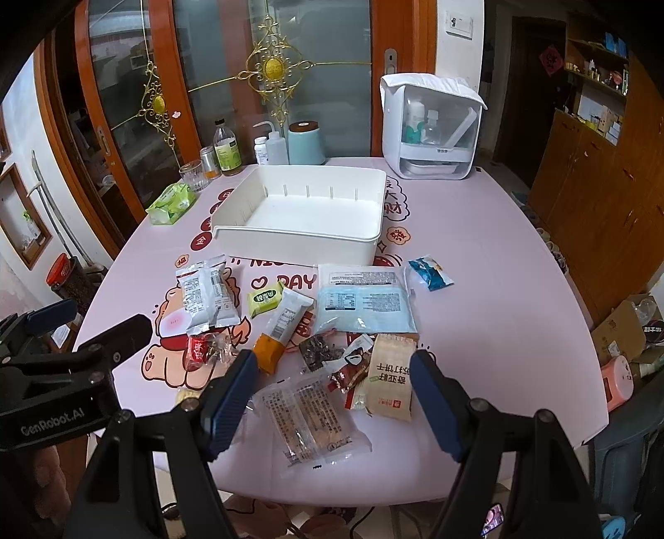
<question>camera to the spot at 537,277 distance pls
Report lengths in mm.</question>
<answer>406 mm</answer>
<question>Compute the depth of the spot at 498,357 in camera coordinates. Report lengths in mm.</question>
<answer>317 mm</answer>
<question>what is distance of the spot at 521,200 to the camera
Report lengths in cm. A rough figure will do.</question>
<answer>188 cm</answer>
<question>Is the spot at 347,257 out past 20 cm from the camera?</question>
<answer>yep</answer>
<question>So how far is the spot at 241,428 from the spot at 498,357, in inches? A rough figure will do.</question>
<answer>15 in</answer>
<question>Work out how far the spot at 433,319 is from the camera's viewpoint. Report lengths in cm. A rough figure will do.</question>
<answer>37 cm</answer>
